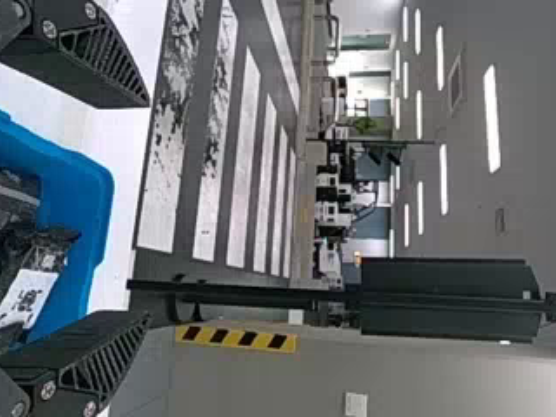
[request] So how much further back is the spot at pixel [499, 54] than the labelled packet at pixel [23, 282], then (metres)? Format: JSON
[reply] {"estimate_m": 3.9}
[request] please estimate depth for the bin at pixel [89, 183]
Use metres. Format: JSON
[reply] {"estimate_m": 0.5}
[request] Distance of the spot at pixel [285, 280] from the lens (metres)? Format: JSON
[reply] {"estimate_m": 6.4}
[request] distance from camera to the spot at pixel [549, 282] (metres)? Format: JSON
[reply] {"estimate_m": 3.0}
